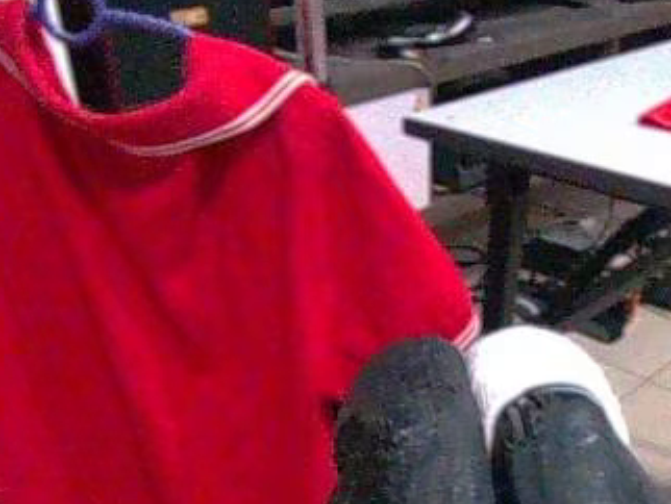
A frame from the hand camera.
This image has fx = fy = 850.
| depth of the red shirt at pixel (132, 323) | 21.3 in |
| greater camera distance (point (428, 423), point (98, 286)) | Point (98, 286) |
| point (55, 261) depth (from camera) | 21.0 in |
